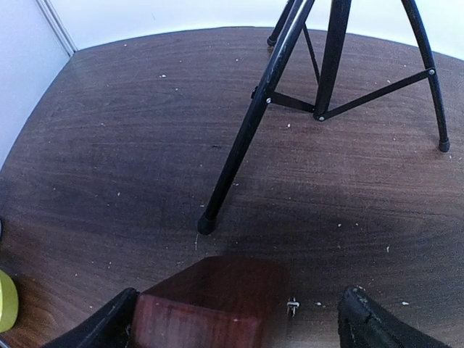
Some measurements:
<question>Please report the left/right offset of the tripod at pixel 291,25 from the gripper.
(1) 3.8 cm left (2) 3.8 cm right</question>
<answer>(2) 3.8 cm right</answer>
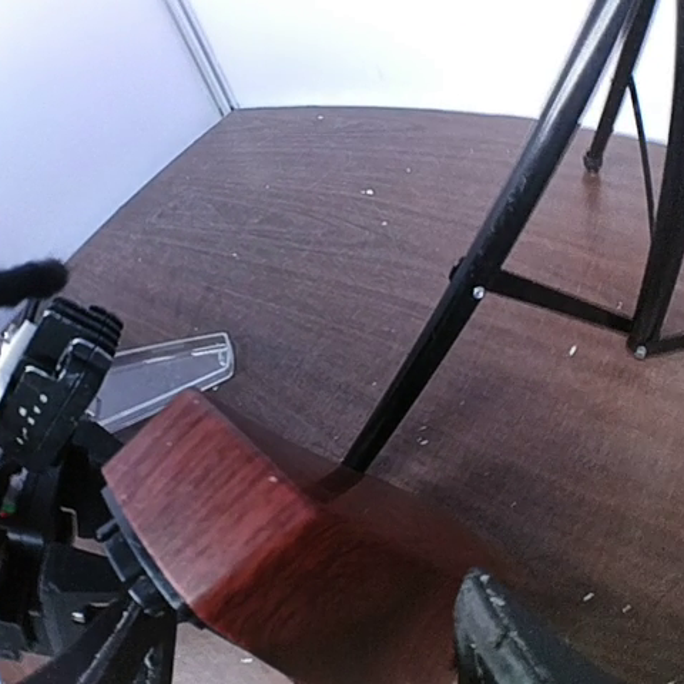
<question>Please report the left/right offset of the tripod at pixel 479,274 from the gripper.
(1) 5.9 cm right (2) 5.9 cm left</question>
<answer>(1) 5.9 cm right</answer>
